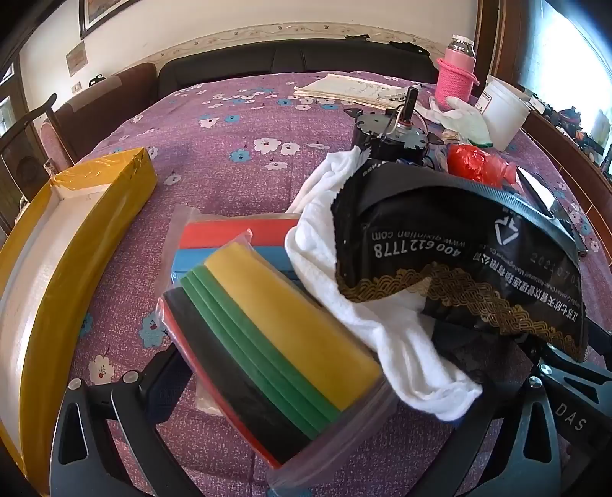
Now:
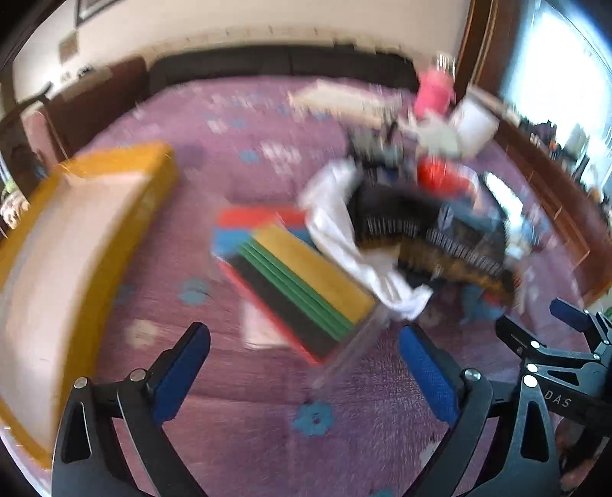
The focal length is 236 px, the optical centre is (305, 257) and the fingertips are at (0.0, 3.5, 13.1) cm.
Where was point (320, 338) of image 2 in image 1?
[281, 433]
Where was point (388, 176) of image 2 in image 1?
[408, 163]
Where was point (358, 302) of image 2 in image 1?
[354, 373]
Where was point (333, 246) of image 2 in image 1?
[319, 278]
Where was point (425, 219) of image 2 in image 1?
[474, 229]
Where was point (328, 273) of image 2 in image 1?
[307, 321]
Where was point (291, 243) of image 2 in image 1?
[256, 272]
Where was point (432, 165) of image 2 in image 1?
[466, 148]
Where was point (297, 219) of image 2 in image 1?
[279, 231]
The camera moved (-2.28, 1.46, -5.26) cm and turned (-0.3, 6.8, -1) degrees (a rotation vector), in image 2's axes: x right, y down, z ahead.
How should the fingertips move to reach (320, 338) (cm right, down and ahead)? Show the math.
Same point in image 1: (281, 433)
Lens distortion: too large to triangulate
Estimated depth ~ 11.4 cm
Right of the camera ~ 0.8 cm
Down from the camera ~ 4.1 cm
From the fingertips = (right, down, depth) - fingertips = (0.8, 4.1, 11.4) - (0.0, 3.5, 13.1) = (0.8, 0.6, -1.7) cm
Between the fingers? yes
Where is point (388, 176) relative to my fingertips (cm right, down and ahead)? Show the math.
Same point in image 1: (408, 163)
Lens distortion: too large to triangulate
Estimated depth ~ 18.9 cm
Right of the camera ~ 7.3 cm
Down from the camera ~ -7.1 cm
From the fingertips = (right, down, depth) - fingertips = (7.3, -7.1, 18.9) - (0.0, 3.5, 13.1) = (7.3, -10.6, 5.8) cm
Between the fingers? no
